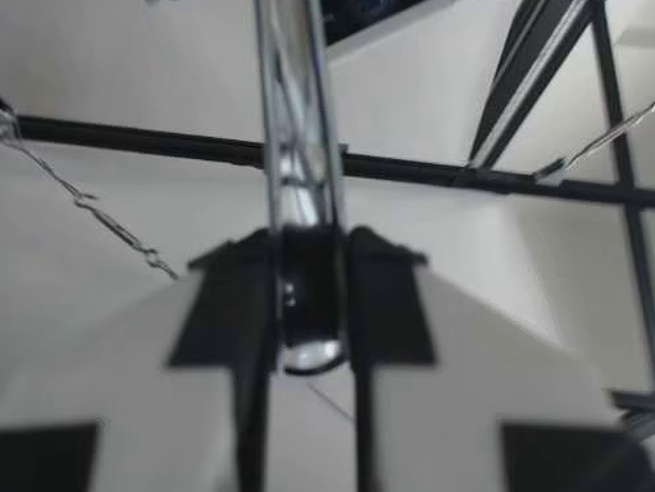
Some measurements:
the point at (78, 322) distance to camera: 71.2 cm
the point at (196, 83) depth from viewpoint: 90.9 cm
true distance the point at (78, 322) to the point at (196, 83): 32.0 cm
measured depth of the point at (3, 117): 84.3 cm
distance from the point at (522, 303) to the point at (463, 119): 23.2 cm
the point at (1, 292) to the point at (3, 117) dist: 21.9 cm
